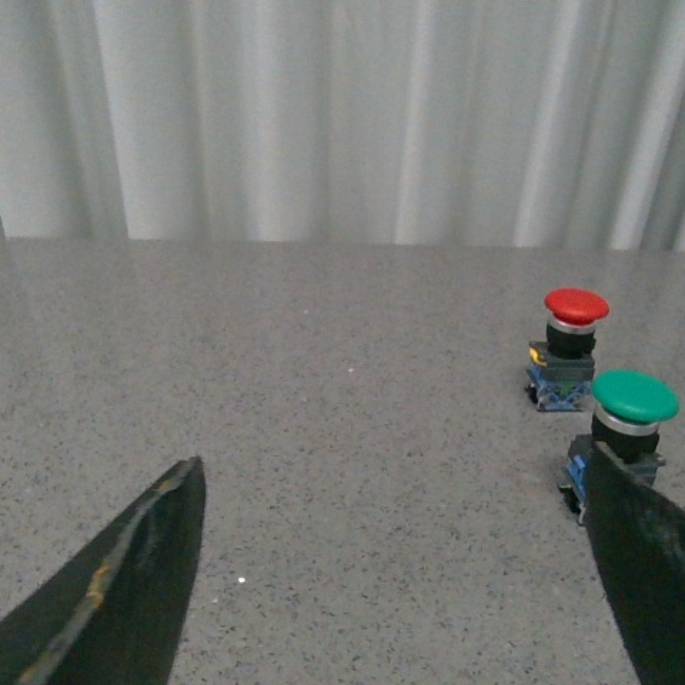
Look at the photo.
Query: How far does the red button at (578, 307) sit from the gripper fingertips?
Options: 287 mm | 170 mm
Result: 287 mm
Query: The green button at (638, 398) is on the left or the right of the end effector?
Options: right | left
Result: right
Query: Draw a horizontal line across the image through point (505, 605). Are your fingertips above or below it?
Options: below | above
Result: above
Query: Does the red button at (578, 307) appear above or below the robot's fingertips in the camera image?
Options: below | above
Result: above
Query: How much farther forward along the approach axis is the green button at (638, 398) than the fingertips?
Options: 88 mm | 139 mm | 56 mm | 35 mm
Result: 139 mm
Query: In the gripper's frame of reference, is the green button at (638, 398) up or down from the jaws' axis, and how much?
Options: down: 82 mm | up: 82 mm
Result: down: 82 mm
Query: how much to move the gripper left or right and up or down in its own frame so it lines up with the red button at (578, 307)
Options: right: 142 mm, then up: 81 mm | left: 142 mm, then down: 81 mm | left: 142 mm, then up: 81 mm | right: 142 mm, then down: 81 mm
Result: right: 142 mm, then down: 81 mm
